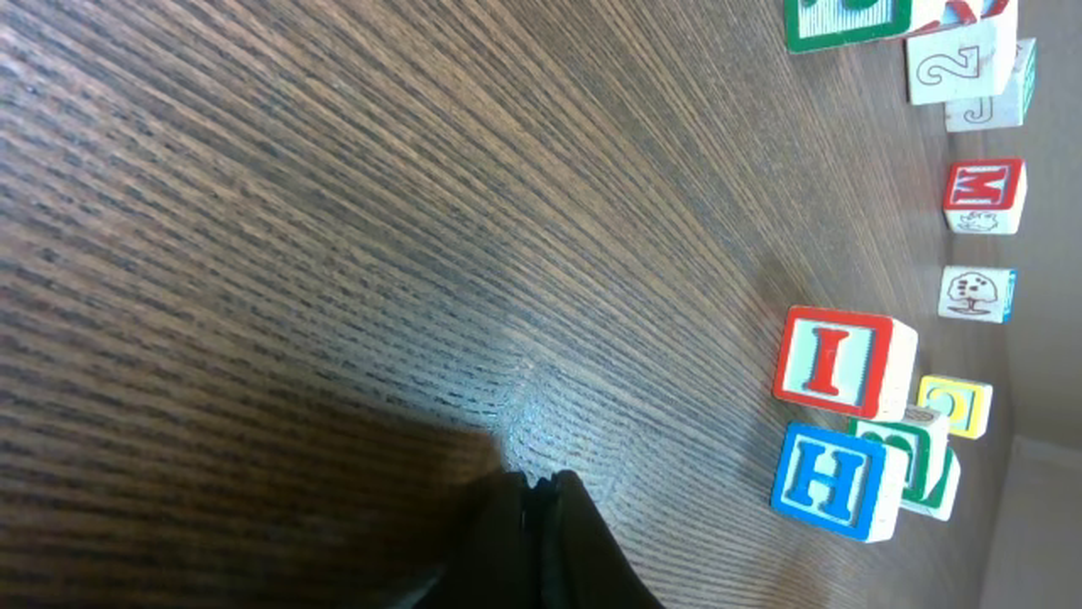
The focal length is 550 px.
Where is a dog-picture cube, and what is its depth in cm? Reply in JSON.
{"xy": [978, 288], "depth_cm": 29.3}
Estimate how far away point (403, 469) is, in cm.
8.2
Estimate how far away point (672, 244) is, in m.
0.123
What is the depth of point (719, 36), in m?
0.125
